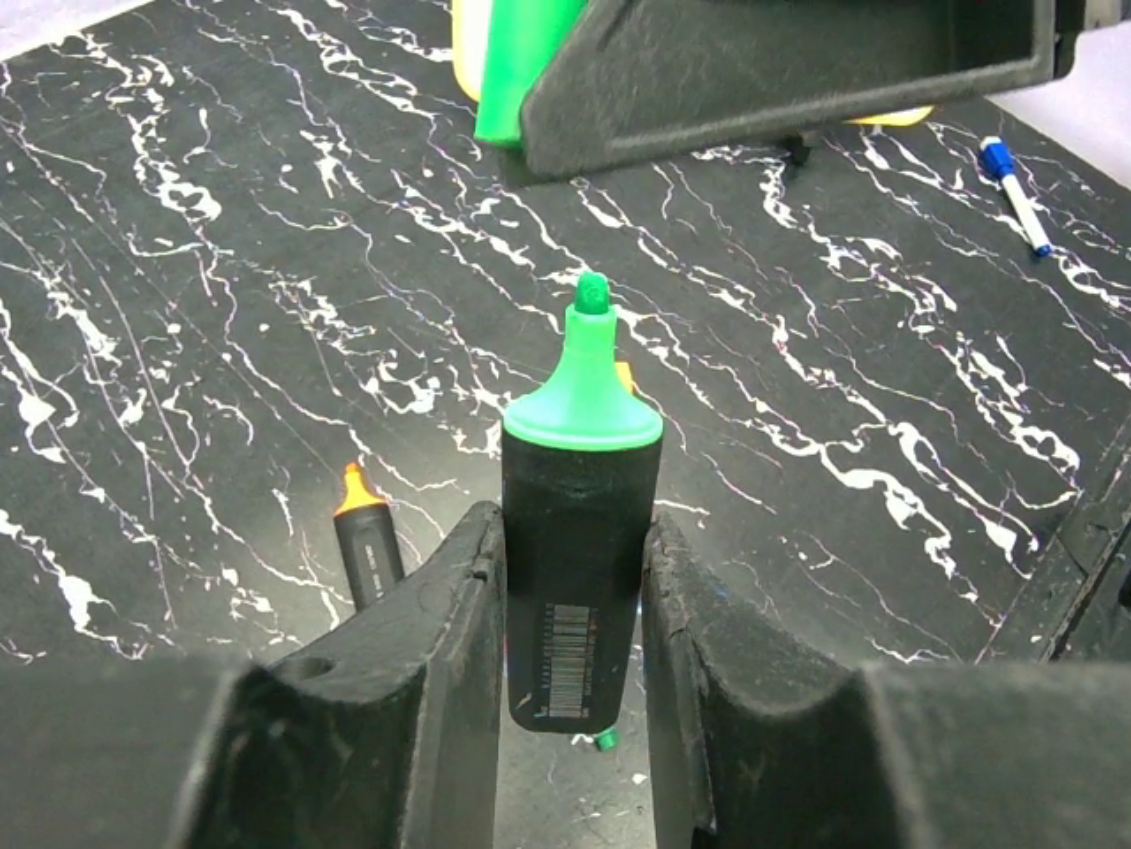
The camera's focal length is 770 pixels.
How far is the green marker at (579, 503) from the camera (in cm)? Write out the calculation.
Physical span ≈ 2.6 cm
Edge pixels: (502, 503), (652, 503)
Apparent span = 652 - 502 = 150 px
Depth = focal length · physical span / apparent span = 770 · 2.6 / 150 = 13.3 cm
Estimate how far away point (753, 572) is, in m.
0.409
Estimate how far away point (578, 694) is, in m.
0.154
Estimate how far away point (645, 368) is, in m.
0.460
